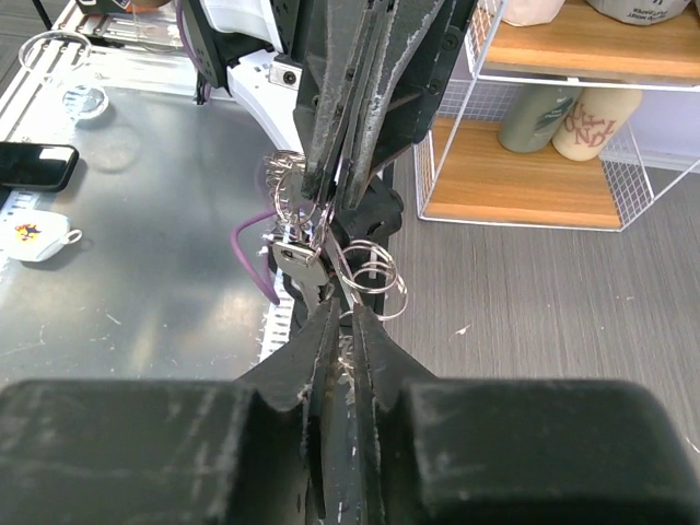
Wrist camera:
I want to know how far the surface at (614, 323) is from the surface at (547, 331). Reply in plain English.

Roughly 0.095 metres in a straight line.

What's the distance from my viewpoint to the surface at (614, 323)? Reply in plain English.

It's roughly 0.554 metres from the lens.

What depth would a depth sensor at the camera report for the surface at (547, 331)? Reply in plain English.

Around 0.541 metres.

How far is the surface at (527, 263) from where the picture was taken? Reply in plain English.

Maybe 0.585 metres.

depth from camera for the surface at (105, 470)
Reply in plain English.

About 0.030 metres.

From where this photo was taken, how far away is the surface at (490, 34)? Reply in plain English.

0.364 metres, roughly.

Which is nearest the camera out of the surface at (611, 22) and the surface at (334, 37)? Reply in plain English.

The surface at (334, 37).

